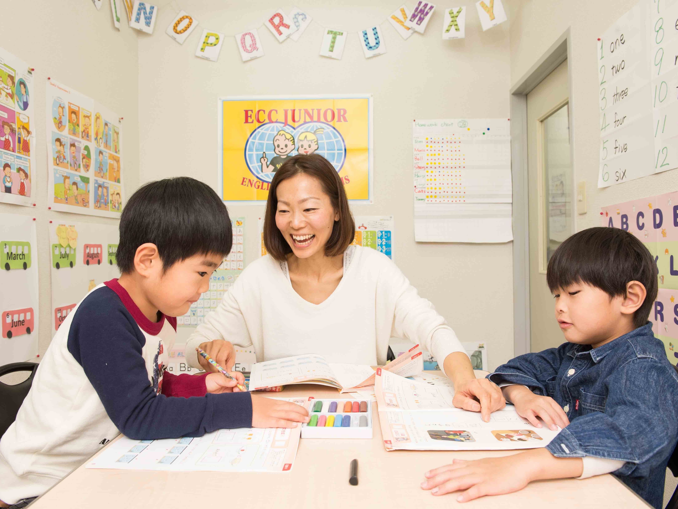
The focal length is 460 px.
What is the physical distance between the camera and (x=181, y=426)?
0.71 meters

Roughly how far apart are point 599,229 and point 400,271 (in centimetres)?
63

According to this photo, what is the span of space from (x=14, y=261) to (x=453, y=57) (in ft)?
6.87

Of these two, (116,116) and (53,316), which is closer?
(53,316)

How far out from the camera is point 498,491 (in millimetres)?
551

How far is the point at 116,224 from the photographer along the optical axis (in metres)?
2.13

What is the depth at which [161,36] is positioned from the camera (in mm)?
2389

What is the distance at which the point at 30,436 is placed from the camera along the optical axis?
29.4 inches

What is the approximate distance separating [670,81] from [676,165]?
0.68 feet

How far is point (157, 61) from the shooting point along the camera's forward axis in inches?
94.4

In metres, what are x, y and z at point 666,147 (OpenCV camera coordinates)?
(0.81, -0.26, 1.14)

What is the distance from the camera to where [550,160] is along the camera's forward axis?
2066 mm

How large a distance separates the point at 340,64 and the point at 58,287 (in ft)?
5.41

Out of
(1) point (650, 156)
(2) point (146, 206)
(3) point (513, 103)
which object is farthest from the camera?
(3) point (513, 103)

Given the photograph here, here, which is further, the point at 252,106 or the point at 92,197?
the point at 252,106

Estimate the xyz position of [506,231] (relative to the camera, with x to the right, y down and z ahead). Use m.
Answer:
(0.85, -0.11, 2.32)

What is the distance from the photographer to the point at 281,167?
138 cm

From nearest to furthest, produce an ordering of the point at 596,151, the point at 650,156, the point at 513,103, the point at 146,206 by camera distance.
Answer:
the point at 146,206
the point at 650,156
the point at 596,151
the point at 513,103

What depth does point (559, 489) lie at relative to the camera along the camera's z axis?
0.57 m

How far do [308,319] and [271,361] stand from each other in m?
0.22

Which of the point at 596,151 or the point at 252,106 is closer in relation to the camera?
the point at 596,151

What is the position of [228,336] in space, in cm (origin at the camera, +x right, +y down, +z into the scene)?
(-33, 25, 139)

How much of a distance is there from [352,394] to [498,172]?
173cm
